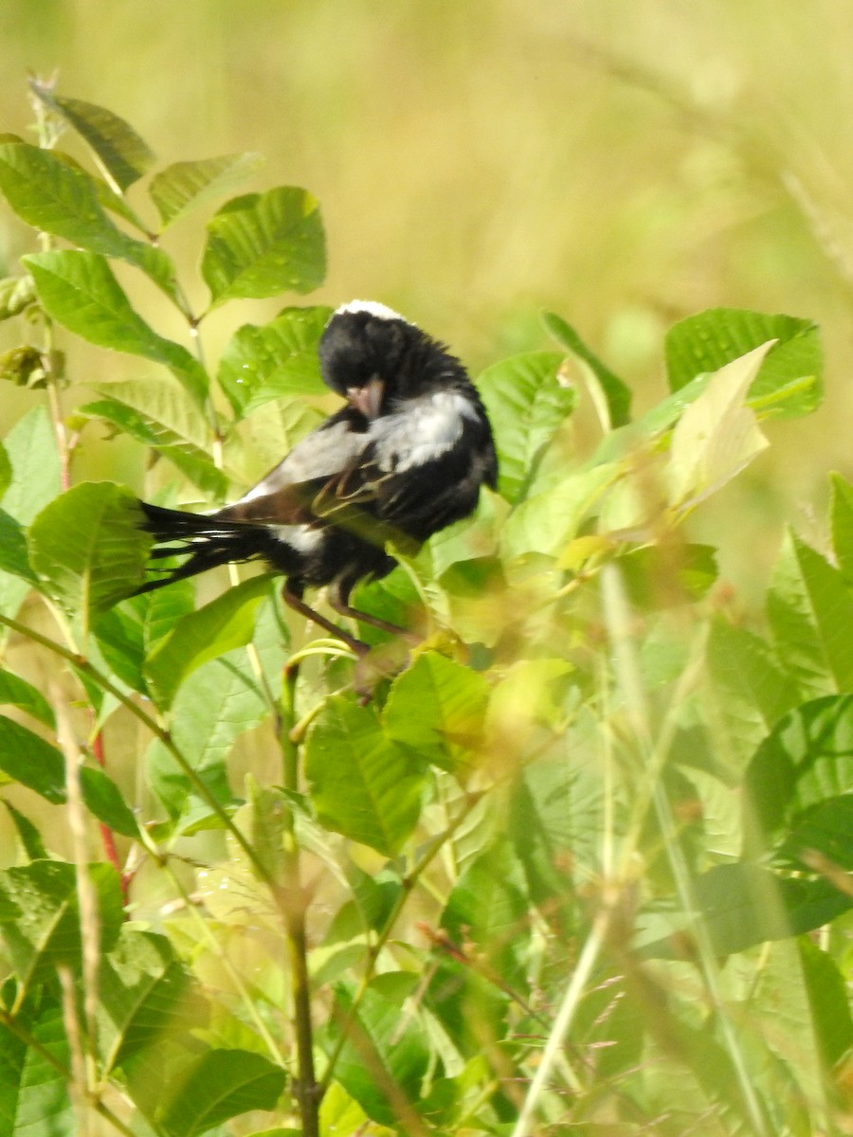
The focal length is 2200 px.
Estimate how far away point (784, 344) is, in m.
0.659
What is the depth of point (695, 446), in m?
0.582
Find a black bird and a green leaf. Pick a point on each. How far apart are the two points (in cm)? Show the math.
Black bird: at (353, 471), depth ~ 83.9 cm
Green leaf: at (106, 313), depth ~ 68.5 cm
Gap in the image plane ~ 8.4 cm
Depth gap = 83.9 - 68.5 = 15.4 cm
Total distance = sqrt(gap in the image plane**2 + depth gap**2) = sqrt(8.4**2 + 15.4**2) = 17.5 cm
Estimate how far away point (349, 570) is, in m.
0.816
